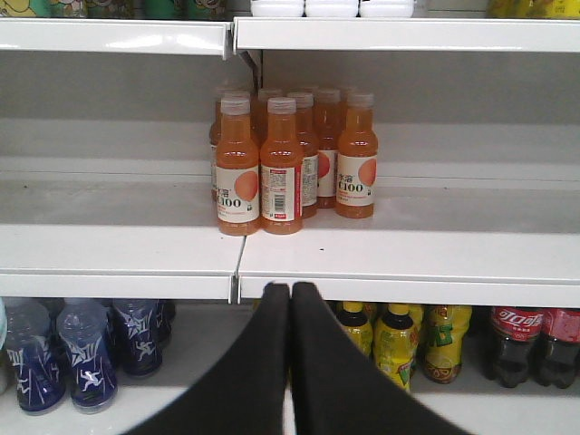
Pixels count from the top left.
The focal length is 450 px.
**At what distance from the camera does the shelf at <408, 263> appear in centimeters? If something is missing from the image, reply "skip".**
about 59.6 cm

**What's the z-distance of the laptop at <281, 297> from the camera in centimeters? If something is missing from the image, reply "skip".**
skip

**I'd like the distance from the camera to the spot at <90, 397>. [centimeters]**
about 71.8 cm

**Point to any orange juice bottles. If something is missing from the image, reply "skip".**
<282, 163>

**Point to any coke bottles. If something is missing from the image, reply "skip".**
<517, 344>

